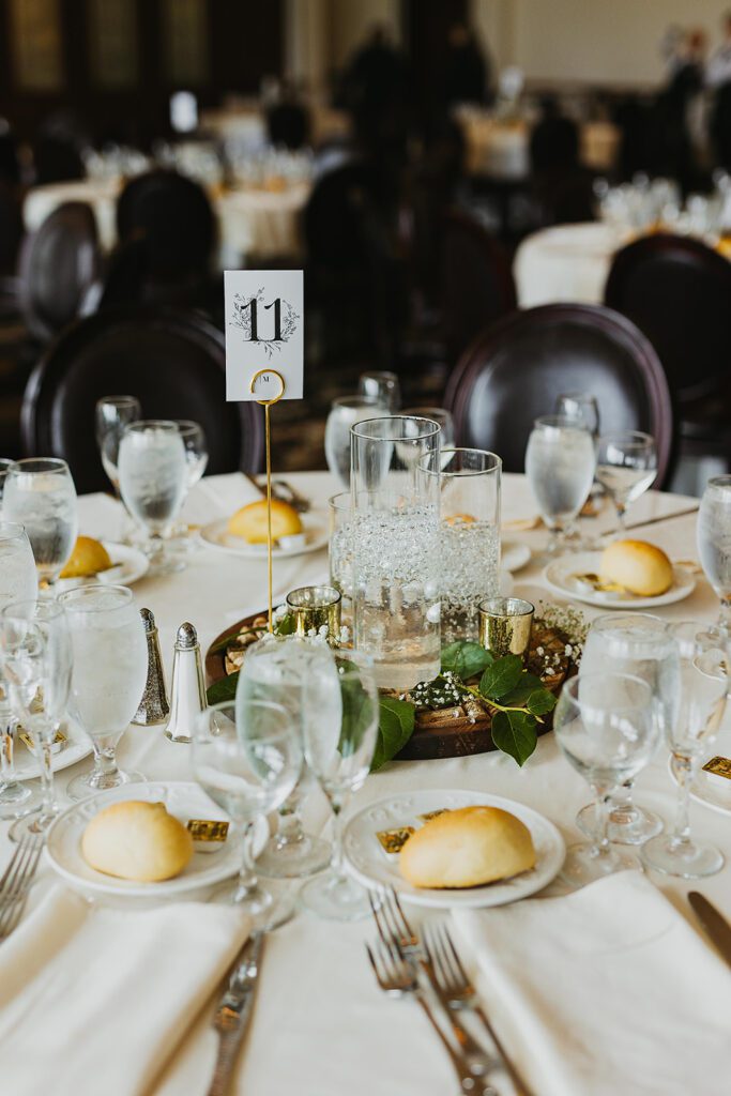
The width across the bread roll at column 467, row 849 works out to 0.06 m.
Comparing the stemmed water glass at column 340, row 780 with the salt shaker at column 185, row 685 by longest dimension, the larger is the stemmed water glass.
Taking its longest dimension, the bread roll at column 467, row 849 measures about 0.10 m.
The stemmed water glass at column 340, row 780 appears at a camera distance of 1.49 m.
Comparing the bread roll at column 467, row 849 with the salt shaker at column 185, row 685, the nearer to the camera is the bread roll.
